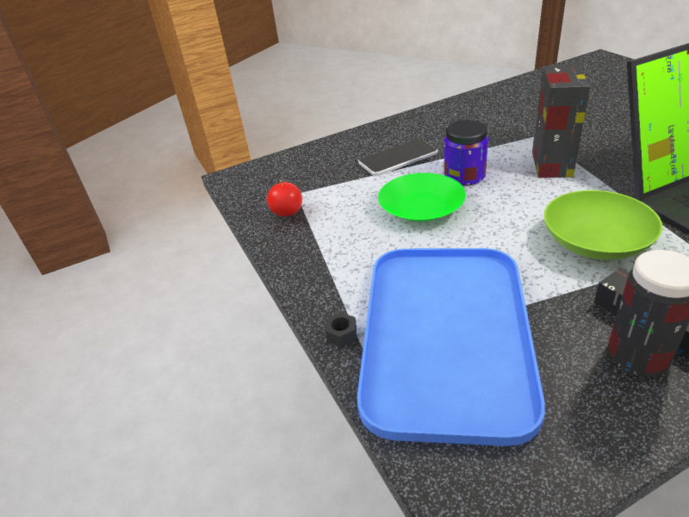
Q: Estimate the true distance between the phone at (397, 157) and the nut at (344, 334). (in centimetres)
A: 48.8 centimeters
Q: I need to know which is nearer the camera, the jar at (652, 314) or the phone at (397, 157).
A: the jar
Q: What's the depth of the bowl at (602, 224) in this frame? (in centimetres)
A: 83.0 centimeters
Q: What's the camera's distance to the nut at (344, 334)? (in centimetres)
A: 68.4 centimeters
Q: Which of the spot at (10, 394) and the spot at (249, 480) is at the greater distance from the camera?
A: the spot at (10, 394)
